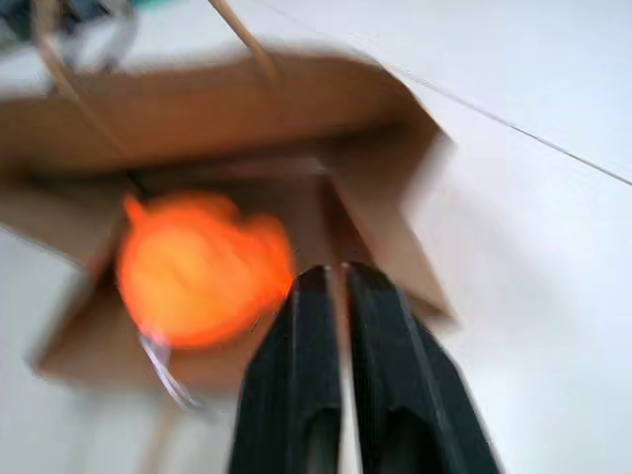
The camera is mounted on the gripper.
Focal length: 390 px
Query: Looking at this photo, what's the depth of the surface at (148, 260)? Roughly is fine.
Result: 17 cm
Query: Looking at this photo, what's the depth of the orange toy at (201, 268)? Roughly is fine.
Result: 17 cm
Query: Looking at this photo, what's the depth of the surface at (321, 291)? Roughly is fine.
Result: 8 cm
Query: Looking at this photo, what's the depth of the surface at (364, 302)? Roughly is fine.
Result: 7 cm
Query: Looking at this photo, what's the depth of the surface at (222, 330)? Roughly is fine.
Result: 17 cm
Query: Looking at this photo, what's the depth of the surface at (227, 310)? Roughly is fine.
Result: 17 cm
